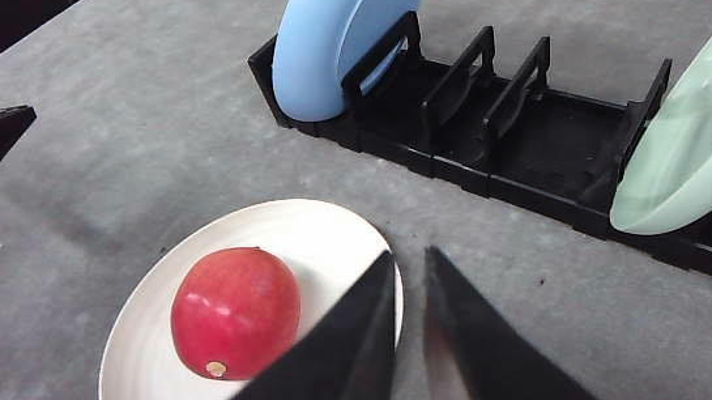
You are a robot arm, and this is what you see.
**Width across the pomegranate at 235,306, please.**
It measures about 3.0 inches.

